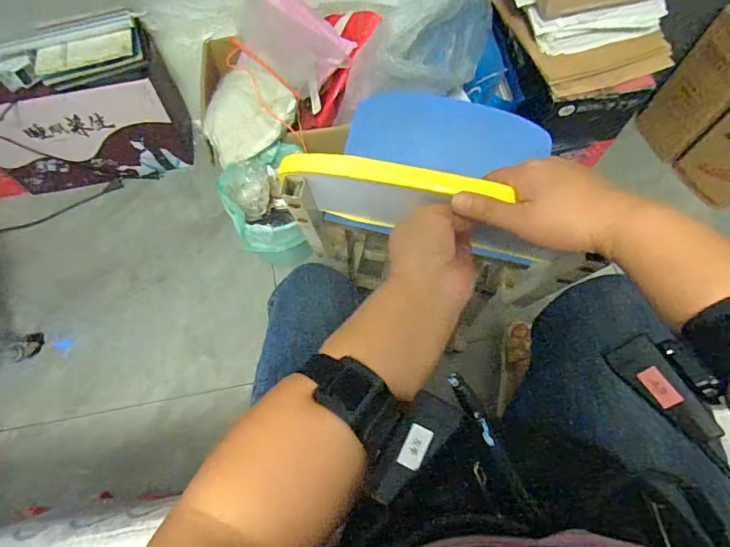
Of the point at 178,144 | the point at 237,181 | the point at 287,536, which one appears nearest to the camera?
the point at 287,536

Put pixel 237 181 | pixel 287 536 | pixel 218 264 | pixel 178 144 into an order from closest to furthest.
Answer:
pixel 287 536 < pixel 237 181 < pixel 218 264 < pixel 178 144

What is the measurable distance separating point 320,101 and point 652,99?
0.933 metres

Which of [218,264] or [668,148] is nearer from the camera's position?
[218,264]

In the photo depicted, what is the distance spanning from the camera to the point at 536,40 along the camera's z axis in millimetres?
914

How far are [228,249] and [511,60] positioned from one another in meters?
0.809

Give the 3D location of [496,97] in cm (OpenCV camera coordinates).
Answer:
(30.5, -41.7, 110.6)

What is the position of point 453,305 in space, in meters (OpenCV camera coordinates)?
(0.063, 0.024, 0.341)

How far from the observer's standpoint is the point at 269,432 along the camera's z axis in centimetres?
25.9

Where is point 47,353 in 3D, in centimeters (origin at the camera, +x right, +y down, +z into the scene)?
(-79.0, 20.1, 106.2)

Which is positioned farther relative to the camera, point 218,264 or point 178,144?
point 178,144

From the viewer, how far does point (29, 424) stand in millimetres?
965

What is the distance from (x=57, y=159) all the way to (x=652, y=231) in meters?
1.355

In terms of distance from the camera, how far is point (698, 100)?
1.188m

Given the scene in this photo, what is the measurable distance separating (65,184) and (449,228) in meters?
1.283

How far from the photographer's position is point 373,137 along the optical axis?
82.5 centimetres

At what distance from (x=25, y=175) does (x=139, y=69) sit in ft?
1.632

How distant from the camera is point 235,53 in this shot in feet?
3.527

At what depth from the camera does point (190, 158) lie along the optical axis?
128.6cm

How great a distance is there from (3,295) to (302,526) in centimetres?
118.4

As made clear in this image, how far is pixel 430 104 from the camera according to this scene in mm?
812

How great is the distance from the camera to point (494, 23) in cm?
106.3

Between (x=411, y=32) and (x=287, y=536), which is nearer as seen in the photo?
(x=287, y=536)
